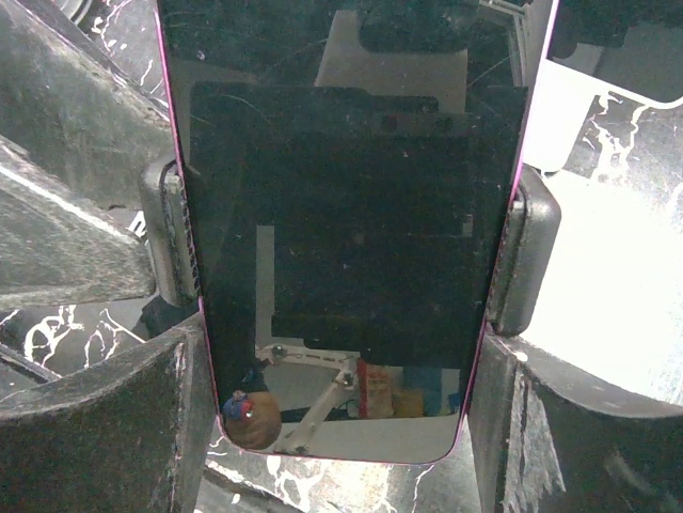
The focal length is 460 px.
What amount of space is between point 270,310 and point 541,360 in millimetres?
61

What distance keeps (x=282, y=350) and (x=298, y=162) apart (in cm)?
4.8

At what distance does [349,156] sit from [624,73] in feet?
0.843

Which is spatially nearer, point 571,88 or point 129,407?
point 129,407

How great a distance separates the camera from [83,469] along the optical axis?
7.0cm

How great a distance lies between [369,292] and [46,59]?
10.0 cm

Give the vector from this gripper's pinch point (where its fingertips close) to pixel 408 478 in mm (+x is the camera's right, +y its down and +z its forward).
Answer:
(42, 125, 146)

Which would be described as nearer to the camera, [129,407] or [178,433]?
[129,407]

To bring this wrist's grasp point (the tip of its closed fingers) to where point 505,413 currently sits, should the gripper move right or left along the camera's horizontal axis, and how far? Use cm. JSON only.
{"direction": "right", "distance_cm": 3.4}

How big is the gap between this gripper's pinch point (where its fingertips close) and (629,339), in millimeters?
241

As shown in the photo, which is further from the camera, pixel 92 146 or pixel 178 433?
pixel 92 146

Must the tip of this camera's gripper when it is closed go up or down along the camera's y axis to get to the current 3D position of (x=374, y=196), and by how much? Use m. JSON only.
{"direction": "up", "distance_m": 0.031}

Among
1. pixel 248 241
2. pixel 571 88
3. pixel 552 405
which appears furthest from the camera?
pixel 571 88

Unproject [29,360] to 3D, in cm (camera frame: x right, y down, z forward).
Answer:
(-23.0, 7.7, 35.3)

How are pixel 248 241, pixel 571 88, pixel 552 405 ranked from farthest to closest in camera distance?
1. pixel 571 88
2. pixel 248 241
3. pixel 552 405

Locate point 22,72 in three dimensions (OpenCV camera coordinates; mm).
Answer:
(-81, -47, 122)

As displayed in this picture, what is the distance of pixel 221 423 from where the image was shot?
0.430 ft

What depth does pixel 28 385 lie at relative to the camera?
1.148 feet

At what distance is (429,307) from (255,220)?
4.3 centimetres

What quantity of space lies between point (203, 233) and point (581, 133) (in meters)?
0.318

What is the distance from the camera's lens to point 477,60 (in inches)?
3.09

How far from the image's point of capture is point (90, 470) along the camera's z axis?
7.1 cm

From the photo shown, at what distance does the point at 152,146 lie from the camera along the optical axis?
127 mm

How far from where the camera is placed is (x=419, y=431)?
126mm

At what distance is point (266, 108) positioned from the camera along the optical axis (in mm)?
88

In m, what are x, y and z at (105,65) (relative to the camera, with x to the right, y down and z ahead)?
(-0.061, -0.049, 0.123)

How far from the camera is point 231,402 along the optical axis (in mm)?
125
